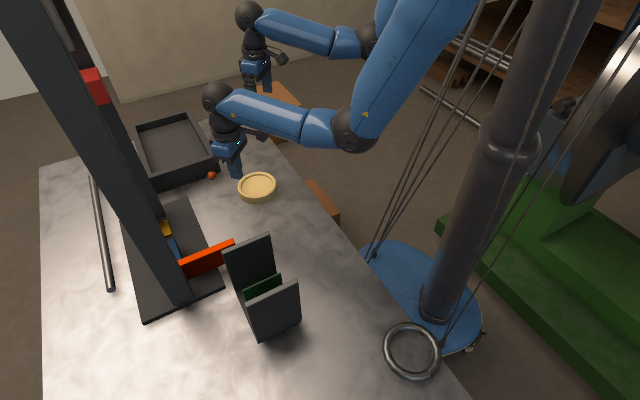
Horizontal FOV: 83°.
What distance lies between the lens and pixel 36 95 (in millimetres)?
3112

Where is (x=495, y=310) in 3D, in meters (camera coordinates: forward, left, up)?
(1.684, -0.821, -0.517)

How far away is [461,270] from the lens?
1.104 metres

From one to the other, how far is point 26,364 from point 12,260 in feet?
2.154

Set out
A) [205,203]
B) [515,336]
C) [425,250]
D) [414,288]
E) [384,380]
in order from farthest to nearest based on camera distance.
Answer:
[425,250] → [515,336] → [414,288] → [205,203] → [384,380]

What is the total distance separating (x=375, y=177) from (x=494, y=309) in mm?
1030

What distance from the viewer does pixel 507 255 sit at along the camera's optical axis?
1682 millimetres

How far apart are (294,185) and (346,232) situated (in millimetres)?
920

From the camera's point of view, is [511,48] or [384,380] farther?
[511,48]

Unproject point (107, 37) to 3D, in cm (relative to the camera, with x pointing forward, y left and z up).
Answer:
(264.8, 156.4, 119.6)

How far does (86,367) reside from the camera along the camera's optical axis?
0.772 metres

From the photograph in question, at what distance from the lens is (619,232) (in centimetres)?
161.7

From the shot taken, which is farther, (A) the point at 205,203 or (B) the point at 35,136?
(B) the point at 35,136

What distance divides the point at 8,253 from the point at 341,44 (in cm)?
213.4

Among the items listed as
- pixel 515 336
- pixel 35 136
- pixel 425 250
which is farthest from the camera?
pixel 35 136

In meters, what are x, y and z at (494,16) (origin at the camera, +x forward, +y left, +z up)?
(3.231, -1.567, 1.648)

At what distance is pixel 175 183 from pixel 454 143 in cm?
204.5

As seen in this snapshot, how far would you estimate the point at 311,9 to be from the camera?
10.766 feet

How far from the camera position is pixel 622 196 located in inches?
86.16

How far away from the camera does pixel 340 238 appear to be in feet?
3.303

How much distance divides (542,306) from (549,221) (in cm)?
35.6

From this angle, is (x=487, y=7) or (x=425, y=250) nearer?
(x=425, y=250)

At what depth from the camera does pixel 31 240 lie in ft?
6.579
